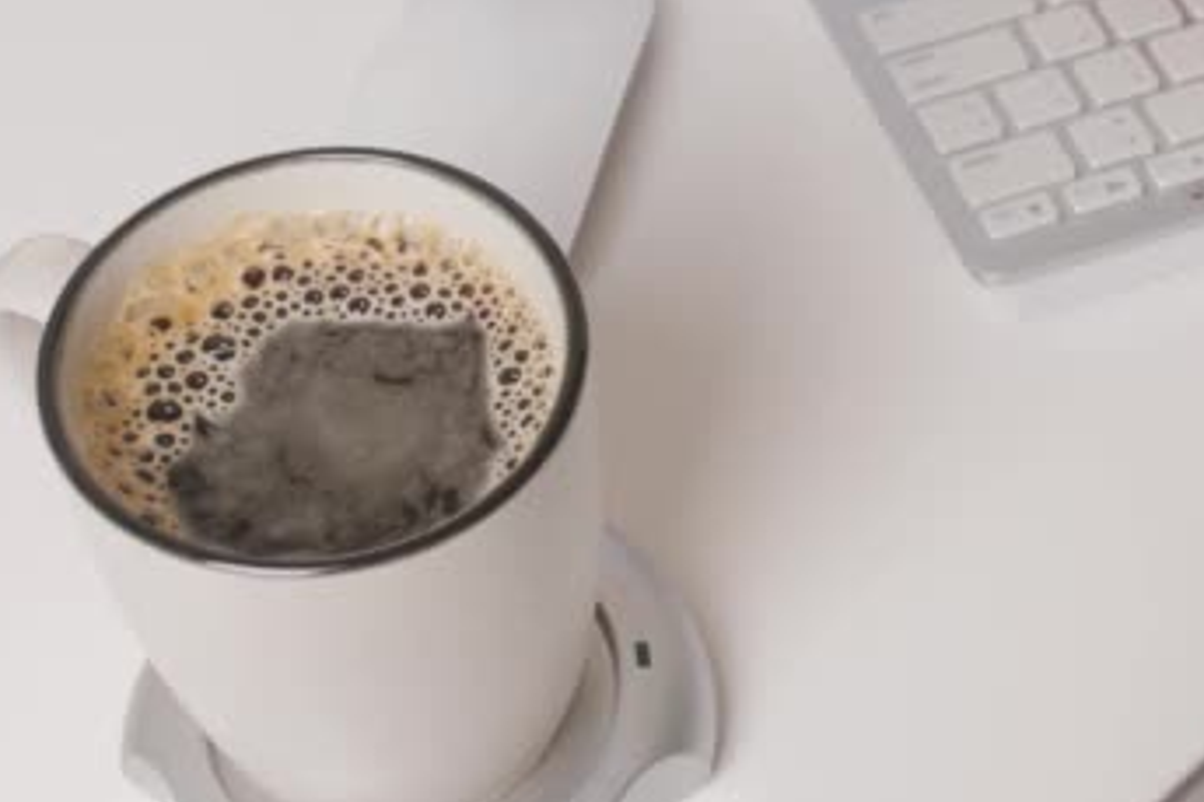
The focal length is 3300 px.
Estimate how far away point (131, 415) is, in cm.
52.4
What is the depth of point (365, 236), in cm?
55.2
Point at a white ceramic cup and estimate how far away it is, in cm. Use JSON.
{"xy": [362, 625], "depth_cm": 50.5}
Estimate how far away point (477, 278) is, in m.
0.55
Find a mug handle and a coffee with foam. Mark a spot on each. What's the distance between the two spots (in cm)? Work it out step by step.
Mug handle: pixel (26, 295), depth: about 53.2 cm
Coffee with foam: pixel (313, 386), depth: about 53.8 cm
Offset in the image plane: about 4.8 cm
Depth offset = 53.8 - 53.2 = 0.6 cm
Total distance = sqrt(offset in the image plane^2 + depth offset^2) = sqrt(4.8^2 + 0.6^2) = 4.8 cm
